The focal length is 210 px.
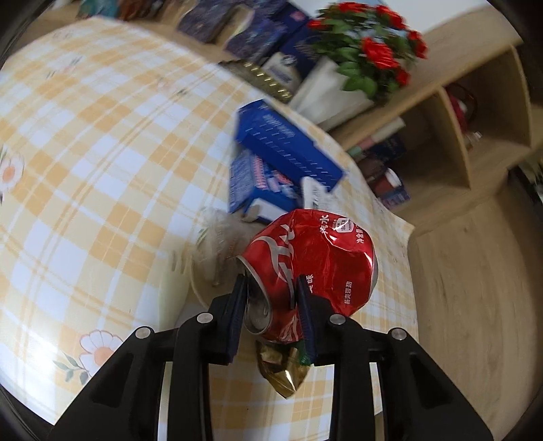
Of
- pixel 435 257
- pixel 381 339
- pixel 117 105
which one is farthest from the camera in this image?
pixel 435 257

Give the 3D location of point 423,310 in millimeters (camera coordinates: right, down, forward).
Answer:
(546, 302, 550)

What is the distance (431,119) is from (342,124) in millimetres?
405

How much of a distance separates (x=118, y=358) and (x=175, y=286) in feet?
0.32

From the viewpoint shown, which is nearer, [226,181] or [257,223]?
[257,223]

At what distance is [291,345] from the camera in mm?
143

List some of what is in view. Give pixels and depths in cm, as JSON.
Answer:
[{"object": "checked tablecloth", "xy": [101, 152], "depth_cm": 13.4}, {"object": "crushed red drink can", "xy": [305, 257], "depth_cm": 13.3}, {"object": "crumpled tissue", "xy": [221, 237], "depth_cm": 14.8}]

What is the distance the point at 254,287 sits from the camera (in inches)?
4.44

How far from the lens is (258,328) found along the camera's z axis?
0.11 meters

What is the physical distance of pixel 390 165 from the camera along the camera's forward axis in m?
0.80

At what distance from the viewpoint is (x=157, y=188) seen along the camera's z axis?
0.16m

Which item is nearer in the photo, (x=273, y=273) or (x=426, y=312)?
(x=273, y=273)

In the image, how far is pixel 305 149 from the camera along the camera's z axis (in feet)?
0.64

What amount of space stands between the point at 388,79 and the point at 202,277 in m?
0.51

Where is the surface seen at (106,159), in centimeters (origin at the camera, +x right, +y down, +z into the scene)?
(-14.5, -5.8, 13.6)

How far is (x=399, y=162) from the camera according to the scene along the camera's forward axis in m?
0.80

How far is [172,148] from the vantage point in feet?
0.62

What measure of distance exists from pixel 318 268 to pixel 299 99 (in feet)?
1.55
